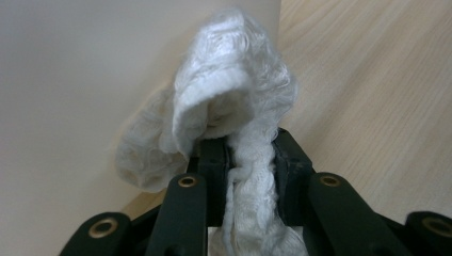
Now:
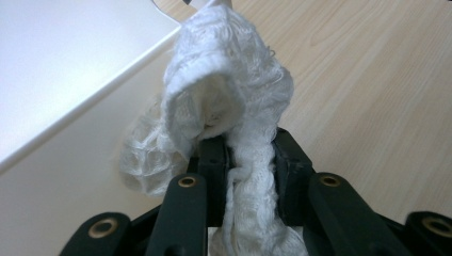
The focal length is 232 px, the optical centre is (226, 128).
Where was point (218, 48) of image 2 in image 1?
moved
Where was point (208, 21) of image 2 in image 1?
moved
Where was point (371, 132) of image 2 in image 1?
[431, 60]
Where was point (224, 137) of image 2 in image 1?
moved
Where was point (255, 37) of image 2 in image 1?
moved
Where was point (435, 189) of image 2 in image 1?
out of view
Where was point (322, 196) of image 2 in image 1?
on the gripper
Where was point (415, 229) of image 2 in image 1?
on the gripper
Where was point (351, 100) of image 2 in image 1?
[403, 23]
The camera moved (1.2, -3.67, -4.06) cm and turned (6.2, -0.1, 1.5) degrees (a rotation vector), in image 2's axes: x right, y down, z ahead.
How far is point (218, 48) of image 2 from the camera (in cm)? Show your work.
In image 1: it moved, so can't triangulate
Depth: about 7.6 cm
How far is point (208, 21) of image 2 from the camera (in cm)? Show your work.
In image 1: it moved, so can't triangulate
Depth: about 8.1 cm
